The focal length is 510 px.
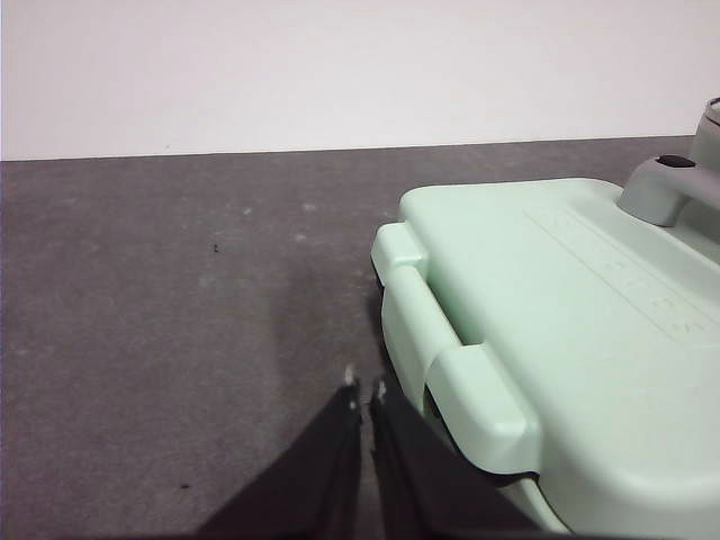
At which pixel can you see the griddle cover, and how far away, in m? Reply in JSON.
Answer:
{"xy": [585, 326], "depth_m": 0.217}

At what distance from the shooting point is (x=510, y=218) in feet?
1.02

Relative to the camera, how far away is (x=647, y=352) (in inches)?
7.95

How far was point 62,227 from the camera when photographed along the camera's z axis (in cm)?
47.4

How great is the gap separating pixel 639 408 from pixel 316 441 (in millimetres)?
136

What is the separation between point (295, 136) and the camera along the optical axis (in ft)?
2.26

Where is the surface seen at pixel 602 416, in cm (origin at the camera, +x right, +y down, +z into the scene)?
(7.9, 4.9, 17.3)

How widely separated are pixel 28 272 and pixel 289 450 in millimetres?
409

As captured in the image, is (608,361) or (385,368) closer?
(608,361)

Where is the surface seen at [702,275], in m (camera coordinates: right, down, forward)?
(0.165, 0.002, 0.254)

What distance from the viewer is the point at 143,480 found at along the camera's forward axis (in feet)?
0.81

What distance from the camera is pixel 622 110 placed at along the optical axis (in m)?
0.79

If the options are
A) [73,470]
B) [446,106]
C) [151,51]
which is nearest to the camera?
[73,470]

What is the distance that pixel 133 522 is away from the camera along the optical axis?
229 millimetres

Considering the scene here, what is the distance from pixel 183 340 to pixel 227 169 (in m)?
0.34

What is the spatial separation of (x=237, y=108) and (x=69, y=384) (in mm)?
443

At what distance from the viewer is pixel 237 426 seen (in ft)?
0.91

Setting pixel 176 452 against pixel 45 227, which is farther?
pixel 45 227
